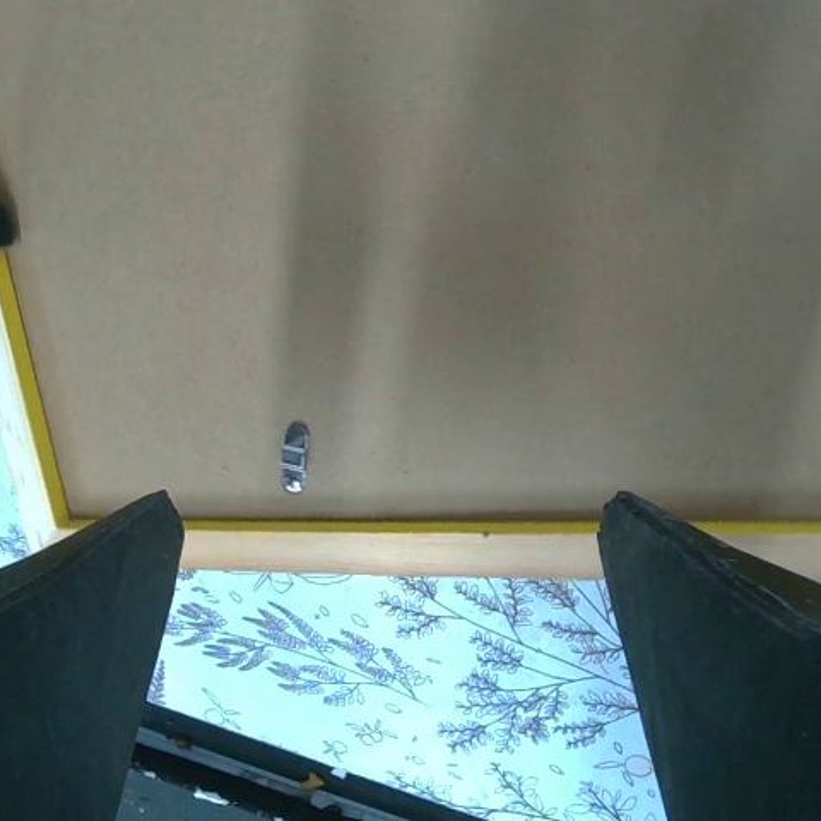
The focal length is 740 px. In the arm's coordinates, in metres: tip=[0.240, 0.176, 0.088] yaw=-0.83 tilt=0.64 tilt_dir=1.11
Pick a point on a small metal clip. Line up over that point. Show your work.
Small metal clip: at (296, 435)
Going straight down, the gripper lands at: (458, 410)
Gap right in the image ≈ -0.050 m
Gap up in the image ≈ -0.011 m
Image right, in the arm's axes = (cos(yaw), sin(yaw)) = (cos(-0.83), sin(-0.83)) = (0.675, -0.738)
Image up, in the arm's axes = (-sin(yaw), cos(yaw)) = (0.738, 0.675)
Move = gap right × image right + gap up × image up = -0.050 × (0.675, -0.738) + (-0.011) × (0.738, 0.675) = (-0.042, 0.029) m
New position = tip + move = (0.240, 0.176) + (-0.042, 0.029) = (0.198, 0.205) m
Length of the move = √((-0.042)² + 0.029²) = 0.051 m
Lined up already (within 0.02 m)? 0.051 ≥ 0.02, so no
